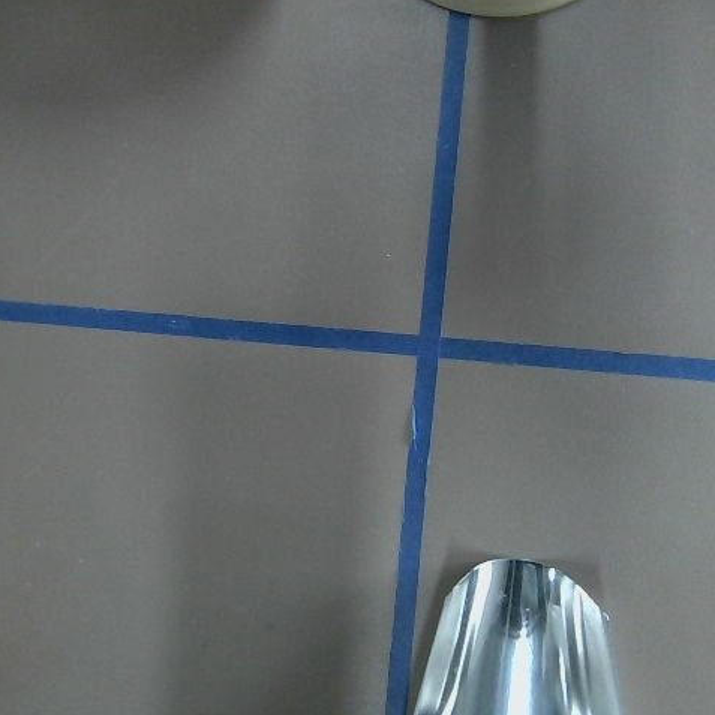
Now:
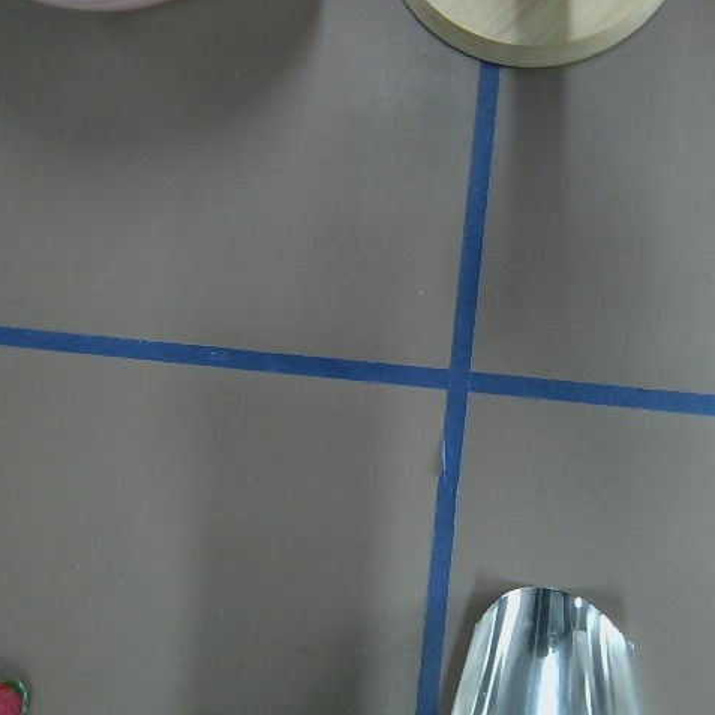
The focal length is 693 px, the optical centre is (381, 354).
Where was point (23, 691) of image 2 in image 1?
out of view
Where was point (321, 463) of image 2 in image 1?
[287, 434]
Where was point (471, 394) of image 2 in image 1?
[441, 361]
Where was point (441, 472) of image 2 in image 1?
[411, 442]
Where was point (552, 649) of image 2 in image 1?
[525, 623]
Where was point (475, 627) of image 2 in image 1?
[446, 600]
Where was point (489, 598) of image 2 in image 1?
[461, 571]
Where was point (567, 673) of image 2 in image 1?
[541, 648]
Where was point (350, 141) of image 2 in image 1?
[313, 97]
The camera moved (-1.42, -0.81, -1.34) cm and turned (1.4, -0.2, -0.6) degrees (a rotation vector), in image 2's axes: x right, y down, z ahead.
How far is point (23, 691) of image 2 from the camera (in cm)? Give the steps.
In image 1: out of view, so can't triangulate
Estimated depth ≈ 34.8 cm
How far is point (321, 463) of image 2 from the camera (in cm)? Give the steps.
In image 1: (287, 434)
Lens distortion: small
With the camera's turn undone = (287, 434) rotated by (-1.4, 0.2, 0.6) degrees = (288, 450)
Disparity in x = 288 − 321 = -33 px
Pixels from centre = 288 − 381 = -93 px
Depth = (focal length × move right − pixels from centre × move ahead) / disparity = (693 × (-1.42) − (-93) × (-1.34)) / (-33) = (-984.06 − 124.62) / (-33) = -1108.68 / (-33) = 33.6 cm
